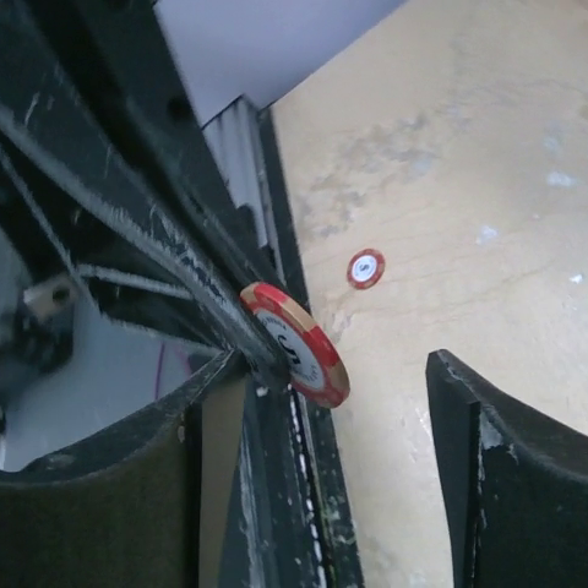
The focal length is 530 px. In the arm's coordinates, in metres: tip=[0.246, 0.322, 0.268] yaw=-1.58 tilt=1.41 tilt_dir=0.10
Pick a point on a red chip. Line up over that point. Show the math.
Red chip: at (294, 341)
Going straight down, the gripper lands at: (336, 356)
Offset right in the image ≈ -0.002 m
Offset up in the image ≈ -0.001 m
Image right, in the arm's axes = (cos(yaw), sin(yaw)) = (cos(-1.58), sin(-1.58)) = (-0.009, -1.000)
Image up, in the arm's axes = (-sin(yaw), cos(yaw)) = (1.000, -0.009)
Move = offset right * image right + offset up * image up = -0.002 * (-0.009, -1.000) + (-0.001) * (1.000, -0.009) = (-0.001, 0.002) m
Goal = tip + move = (0.246, 0.322) + (-0.001, 0.002) = (0.245, 0.324) m
Length of the move = sqrt((-0.001)^2 + 0.002^2) = 0.002 m
Lined up already (within 0.02 m)? 0.002 < 0.02, so yes
